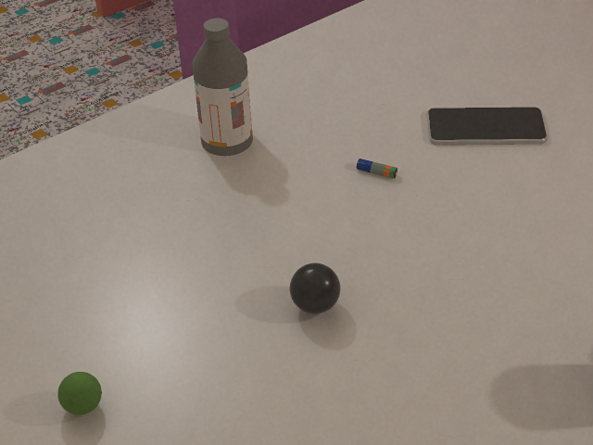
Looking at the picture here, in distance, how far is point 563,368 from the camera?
1.149m

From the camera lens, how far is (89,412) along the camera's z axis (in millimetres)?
1116

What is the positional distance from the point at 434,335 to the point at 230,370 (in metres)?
0.220

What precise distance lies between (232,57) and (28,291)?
0.368m

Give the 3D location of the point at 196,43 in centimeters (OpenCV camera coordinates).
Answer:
(-24.3, -43.7, 273.9)

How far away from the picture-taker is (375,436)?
1.093 meters

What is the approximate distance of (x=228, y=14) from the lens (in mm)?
2548

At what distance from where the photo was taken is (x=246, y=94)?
1.397m

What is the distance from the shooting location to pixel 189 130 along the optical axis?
58.32 inches

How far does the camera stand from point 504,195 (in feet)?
4.460

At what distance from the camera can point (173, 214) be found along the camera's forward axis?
1.354 meters

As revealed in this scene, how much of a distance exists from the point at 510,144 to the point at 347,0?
1.367 metres

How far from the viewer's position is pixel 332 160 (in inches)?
55.98

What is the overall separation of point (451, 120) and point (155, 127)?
391 millimetres

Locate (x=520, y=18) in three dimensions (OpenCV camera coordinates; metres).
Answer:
(0.334, -0.305, 1.665)

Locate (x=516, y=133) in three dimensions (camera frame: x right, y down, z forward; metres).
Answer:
(0.284, -0.114, 1.437)

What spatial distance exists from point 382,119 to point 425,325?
378mm
